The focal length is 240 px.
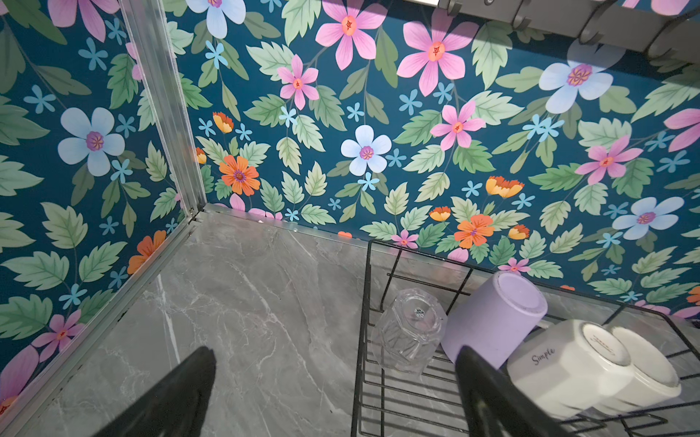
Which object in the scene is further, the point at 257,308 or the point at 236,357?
the point at 257,308

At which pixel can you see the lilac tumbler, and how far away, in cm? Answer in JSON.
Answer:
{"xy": [492, 314], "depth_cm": 29.2}

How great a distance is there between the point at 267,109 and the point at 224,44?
0.100 m

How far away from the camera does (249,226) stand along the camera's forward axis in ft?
1.644

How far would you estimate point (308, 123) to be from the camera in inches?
16.38

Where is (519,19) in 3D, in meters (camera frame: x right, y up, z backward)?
(0.199, 0.207, -0.268)

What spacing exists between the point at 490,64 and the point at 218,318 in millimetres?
513

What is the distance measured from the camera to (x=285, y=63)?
0.369 metres

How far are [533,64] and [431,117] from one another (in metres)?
0.136

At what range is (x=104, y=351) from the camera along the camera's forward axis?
1.026 ft

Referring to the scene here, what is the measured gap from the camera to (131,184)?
0.396 meters

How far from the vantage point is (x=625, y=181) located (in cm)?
39.4

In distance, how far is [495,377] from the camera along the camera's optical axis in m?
0.076

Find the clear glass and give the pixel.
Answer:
[409, 333]

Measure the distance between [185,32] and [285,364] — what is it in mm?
475

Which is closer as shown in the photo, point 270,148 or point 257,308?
point 257,308

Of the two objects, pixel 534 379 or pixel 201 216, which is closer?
pixel 534 379

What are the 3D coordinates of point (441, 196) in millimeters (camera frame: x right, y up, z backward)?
(193, 42, -459)

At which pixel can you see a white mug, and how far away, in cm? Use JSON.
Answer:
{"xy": [568, 363], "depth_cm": 27.9}

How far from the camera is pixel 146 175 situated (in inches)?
16.59
